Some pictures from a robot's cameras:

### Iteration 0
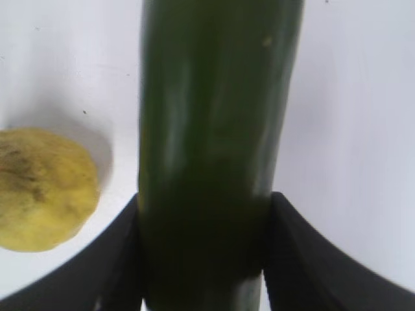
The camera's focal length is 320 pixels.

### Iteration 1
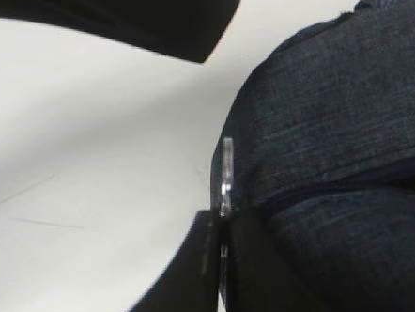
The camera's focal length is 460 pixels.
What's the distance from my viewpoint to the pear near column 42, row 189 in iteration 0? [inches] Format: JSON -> {"estimate_in": 6.3}
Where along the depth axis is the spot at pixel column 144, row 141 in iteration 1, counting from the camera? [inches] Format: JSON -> {"estimate_in": 14.5}
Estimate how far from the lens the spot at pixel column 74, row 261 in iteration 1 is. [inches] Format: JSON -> {"estimate_in": 12.2}
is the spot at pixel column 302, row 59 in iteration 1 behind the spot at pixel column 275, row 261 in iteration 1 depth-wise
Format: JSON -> {"estimate": true}
